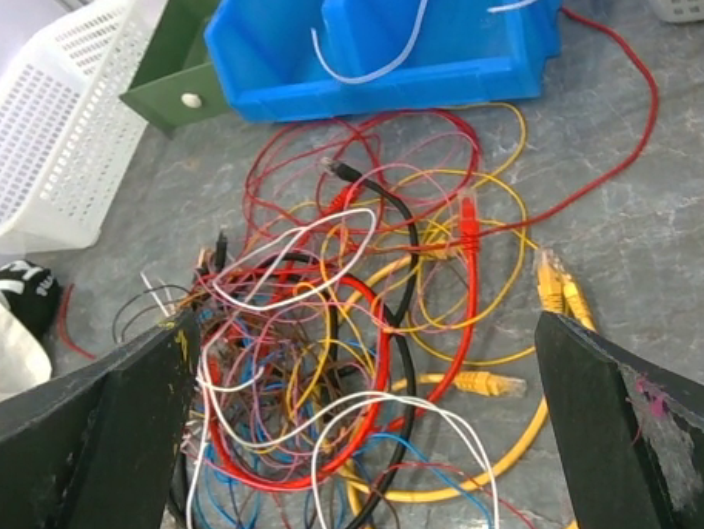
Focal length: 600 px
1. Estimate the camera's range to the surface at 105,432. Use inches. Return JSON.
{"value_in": 4.0}
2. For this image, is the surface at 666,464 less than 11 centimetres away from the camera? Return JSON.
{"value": true}
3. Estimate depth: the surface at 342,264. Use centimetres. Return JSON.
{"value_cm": 48.9}
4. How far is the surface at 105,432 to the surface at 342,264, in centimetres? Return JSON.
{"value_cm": 39.1}
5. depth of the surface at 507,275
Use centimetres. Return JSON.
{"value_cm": 41.4}
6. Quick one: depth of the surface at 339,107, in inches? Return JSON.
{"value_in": 21.2}
